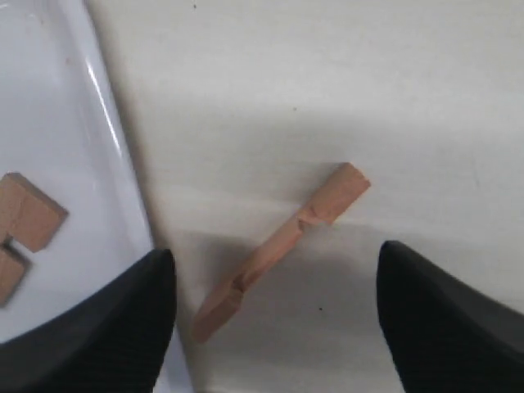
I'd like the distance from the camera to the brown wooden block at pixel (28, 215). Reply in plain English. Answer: The brown wooden block at pixel (28, 215) sits about 5.9 inches away.
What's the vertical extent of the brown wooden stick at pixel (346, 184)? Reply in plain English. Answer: Its top is 1.0 inches up.
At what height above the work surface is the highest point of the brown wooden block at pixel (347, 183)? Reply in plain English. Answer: It reaches 1.0 inches.
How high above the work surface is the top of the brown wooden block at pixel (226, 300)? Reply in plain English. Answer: It reaches 1.0 inches.
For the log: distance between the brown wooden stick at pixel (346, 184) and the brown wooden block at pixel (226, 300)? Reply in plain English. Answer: Close to 2.1 inches.
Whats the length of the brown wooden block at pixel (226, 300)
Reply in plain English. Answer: I'd guess 0.8 inches.
